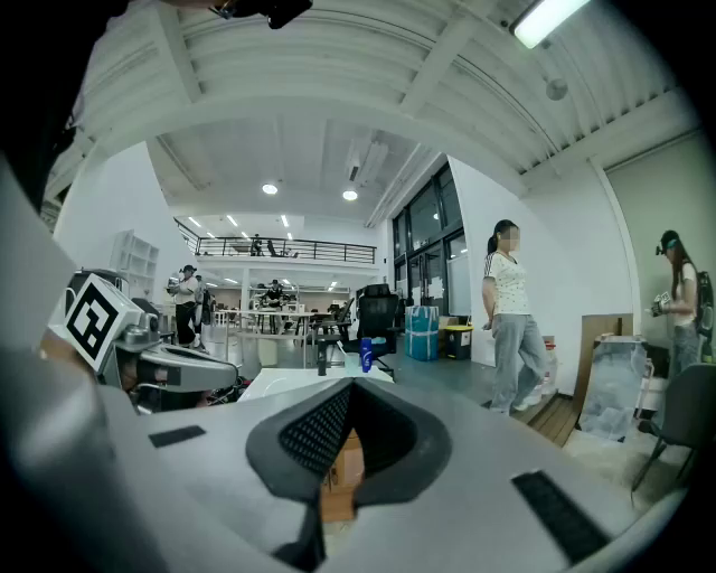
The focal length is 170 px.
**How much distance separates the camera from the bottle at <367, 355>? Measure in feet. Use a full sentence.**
The image puts the bottle at <367, 355> at a depth of 2.7 feet.

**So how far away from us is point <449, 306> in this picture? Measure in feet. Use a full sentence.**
Relative to the camera, point <449, 306> sits at a depth of 11.5 feet.

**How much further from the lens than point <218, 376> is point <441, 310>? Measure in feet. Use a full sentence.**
The distance from the camera to point <441, 310> minus the distance to point <218, 376> comes out to 11.7 feet.

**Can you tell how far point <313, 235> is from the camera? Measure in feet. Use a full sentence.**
Measured from the camera, point <313, 235> is 20.6 feet away.

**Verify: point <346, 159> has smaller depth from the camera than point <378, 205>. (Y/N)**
Y

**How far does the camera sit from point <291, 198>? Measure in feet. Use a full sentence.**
Seen from the camera, point <291, 198> lies at a depth of 18.6 feet.

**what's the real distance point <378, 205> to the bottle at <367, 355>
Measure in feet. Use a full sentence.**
Measured point to point, point <378, 205> and the bottle at <367, 355> are 19.1 feet apart.

